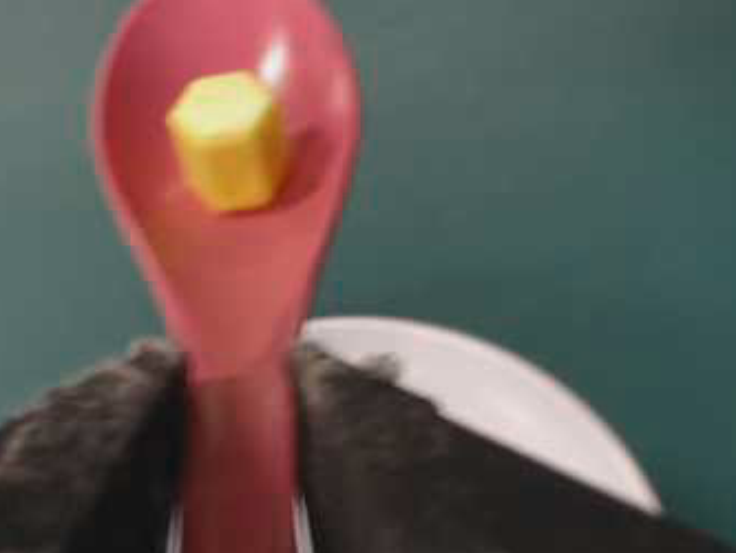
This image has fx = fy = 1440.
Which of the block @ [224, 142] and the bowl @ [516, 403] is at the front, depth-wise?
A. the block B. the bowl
A
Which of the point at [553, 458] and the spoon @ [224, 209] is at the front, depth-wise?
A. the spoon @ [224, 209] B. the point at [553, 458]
A
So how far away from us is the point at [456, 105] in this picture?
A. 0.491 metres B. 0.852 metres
A
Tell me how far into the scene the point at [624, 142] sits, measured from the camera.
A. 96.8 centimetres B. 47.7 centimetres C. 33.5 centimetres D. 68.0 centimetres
B
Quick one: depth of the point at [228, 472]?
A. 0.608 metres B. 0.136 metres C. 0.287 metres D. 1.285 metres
B
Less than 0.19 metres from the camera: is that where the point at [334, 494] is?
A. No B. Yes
B
